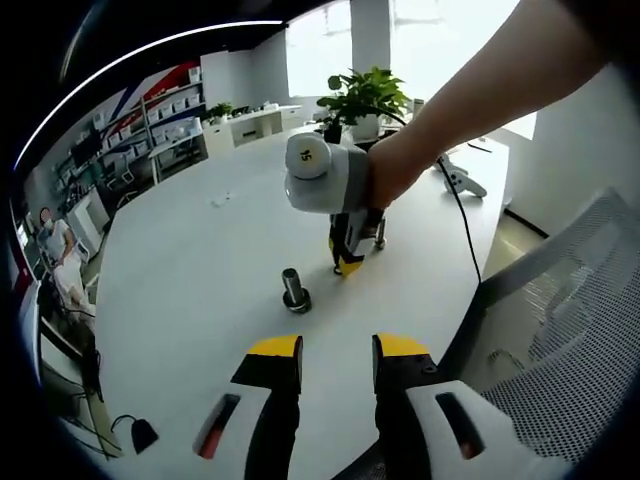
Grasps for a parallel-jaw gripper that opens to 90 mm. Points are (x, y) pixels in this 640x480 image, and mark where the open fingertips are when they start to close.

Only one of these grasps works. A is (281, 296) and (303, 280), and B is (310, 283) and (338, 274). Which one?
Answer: A

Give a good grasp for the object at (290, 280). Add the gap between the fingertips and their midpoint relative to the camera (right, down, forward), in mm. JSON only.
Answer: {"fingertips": [[273, 293], [316, 284]], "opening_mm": 55, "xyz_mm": [-49, 58, 258]}

